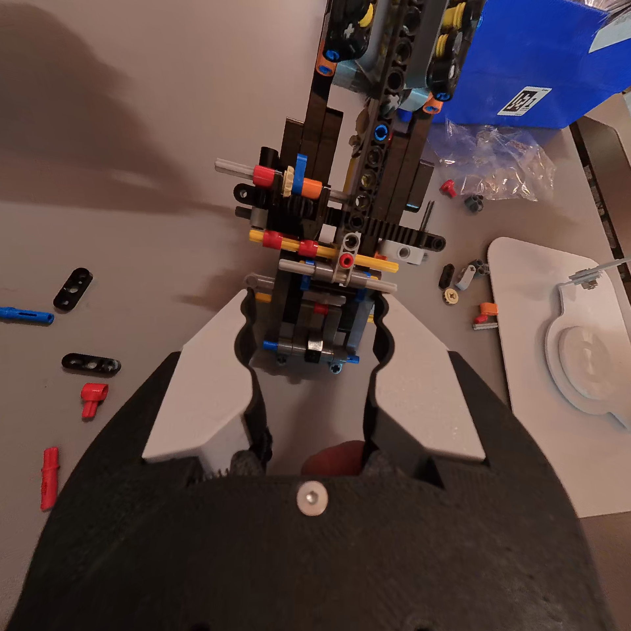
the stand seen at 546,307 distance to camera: 24cm.
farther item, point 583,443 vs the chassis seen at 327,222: Point 583,443.
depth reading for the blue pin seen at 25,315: 13cm.
